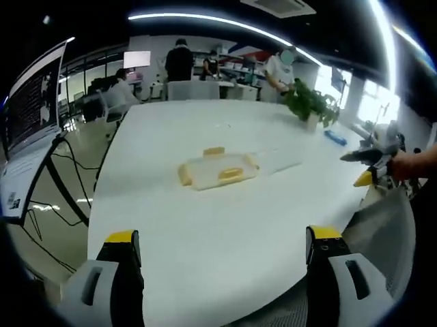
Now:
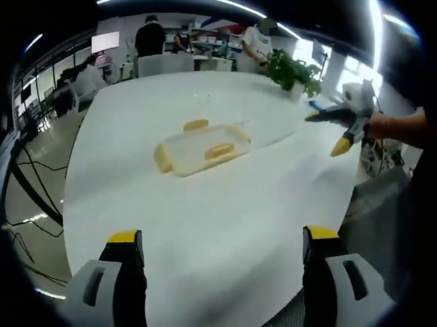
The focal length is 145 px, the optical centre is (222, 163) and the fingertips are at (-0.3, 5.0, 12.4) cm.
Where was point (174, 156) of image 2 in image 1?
[193, 173]
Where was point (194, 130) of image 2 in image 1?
[211, 155]
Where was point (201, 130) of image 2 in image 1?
[217, 156]
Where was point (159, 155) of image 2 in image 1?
[182, 172]
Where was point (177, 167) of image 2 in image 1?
[195, 182]
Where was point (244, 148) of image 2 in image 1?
[252, 173]
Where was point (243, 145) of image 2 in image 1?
[252, 170]
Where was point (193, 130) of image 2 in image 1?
[211, 155]
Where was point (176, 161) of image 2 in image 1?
[195, 178]
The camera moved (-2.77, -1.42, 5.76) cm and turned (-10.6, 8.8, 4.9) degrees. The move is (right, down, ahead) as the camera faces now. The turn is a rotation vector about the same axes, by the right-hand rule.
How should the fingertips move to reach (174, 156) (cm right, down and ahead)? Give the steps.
In image 1: (193, 173)
Lens distortion: small
Without the rotation = (193, 173) rotated by (10.6, -8.8, -4.9) degrees = (169, 149)
Parallax in y = 149 - 156 = -7 px, too small to triangulate
Depth ≈ 26.3 cm
Right of the camera ≈ -9.2 cm
Down from the camera ≈ -1.4 cm
From the fingertips = (right, down, depth) - fingertips = (-9.2, -1.4, 26.3) - (-0.3, 5.0, 12.4) = (-8.9, -6.4, 13.9) cm
Between the fingers? no
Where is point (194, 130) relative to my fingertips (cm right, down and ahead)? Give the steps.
In image 1: (211, 155)
Lens distortion: small
Without the rotation = (211, 155) rotated by (10.6, -8.8, -4.9) degrees = (186, 129)
Parallax in x = 186 - 194 = -8 px, too small to triangulate
Depth ≈ 30.8 cm
Right of the camera ≈ -6.3 cm
Down from the camera ≈ -7.2 cm
From the fingertips = (right, down, depth) - fingertips = (-6.3, -7.2, 30.8) - (-0.3, 5.0, 12.4) = (-6.0, -12.2, 18.4) cm
Between the fingers? no
